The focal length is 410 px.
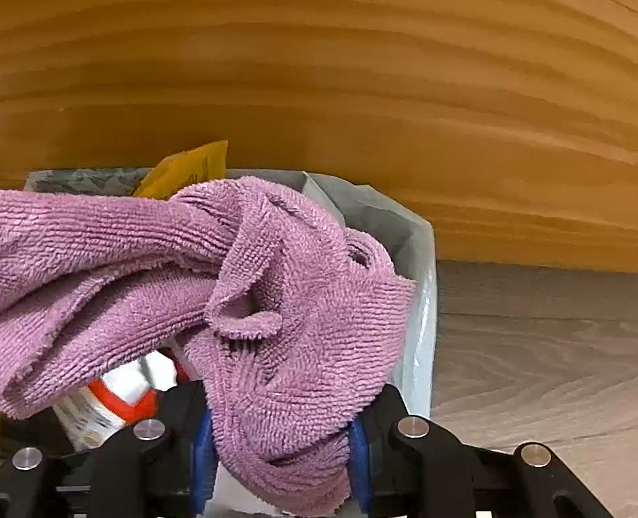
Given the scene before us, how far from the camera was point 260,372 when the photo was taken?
9.3cm

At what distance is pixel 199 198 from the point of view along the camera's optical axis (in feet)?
0.347

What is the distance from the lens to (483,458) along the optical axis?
7.6cm

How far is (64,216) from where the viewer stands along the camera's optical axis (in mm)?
77

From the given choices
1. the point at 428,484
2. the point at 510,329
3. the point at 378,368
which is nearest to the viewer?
the point at 428,484

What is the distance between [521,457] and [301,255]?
0.227 feet

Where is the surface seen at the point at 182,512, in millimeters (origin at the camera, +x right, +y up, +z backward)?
(-26, -51, -67)

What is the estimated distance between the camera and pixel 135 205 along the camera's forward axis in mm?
92

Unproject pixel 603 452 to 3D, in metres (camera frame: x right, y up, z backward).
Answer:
(0.375, -0.250, -0.393)

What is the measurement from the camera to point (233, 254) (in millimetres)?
96

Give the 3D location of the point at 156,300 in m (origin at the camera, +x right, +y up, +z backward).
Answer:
(-0.038, -0.010, -0.091)

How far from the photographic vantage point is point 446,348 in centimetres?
42.2

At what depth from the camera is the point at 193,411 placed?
0.282 ft

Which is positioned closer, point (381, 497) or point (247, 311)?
point (381, 497)

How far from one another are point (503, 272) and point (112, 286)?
17.94 inches

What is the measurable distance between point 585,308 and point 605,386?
0.109 metres

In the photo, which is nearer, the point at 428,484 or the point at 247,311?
the point at 428,484

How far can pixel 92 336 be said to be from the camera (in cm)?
8.4

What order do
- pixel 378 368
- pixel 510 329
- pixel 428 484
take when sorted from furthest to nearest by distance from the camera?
pixel 510 329, pixel 378 368, pixel 428 484

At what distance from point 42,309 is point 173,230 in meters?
0.038

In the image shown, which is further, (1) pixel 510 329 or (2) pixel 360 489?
(1) pixel 510 329

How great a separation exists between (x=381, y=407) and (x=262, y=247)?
47 millimetres

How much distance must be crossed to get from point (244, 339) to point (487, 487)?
0.064 m
